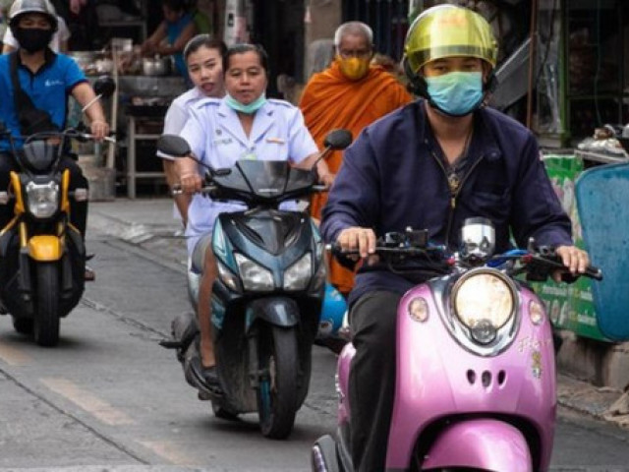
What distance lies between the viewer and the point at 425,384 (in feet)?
32.4

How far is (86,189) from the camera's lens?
67.4 feet

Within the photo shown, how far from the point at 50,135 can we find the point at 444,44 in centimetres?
936

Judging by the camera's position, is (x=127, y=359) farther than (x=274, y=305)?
Yes

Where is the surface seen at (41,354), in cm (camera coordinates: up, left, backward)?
(-61, 140, -1965)

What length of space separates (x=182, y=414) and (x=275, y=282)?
4.88ft

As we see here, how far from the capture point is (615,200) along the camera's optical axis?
56.0 feet

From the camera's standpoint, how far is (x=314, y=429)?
1596 cm

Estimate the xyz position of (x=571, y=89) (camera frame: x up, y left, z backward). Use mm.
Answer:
(926, -1630, -24282)

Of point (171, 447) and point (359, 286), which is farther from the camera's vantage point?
point (171, 447)

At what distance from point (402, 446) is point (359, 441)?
0.63 meters

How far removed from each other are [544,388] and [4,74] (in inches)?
432

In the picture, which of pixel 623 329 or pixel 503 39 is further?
pixel 503 39

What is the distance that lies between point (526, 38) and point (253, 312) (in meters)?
9.34

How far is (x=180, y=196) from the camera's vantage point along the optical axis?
17.5 m

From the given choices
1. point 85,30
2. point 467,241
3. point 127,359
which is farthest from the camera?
point 85,30

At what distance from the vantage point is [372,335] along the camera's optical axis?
10.4 meters

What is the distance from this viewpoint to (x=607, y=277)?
56.1ft

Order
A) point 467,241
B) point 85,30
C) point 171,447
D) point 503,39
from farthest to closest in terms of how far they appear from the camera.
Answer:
point 85,30
point 503,39
point 171,447
point 467,241

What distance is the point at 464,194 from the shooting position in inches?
439

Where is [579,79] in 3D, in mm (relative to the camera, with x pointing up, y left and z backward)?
(996, -1682, -24312)

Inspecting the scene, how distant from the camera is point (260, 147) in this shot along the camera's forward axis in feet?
54.9

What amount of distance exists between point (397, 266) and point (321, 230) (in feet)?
0.91
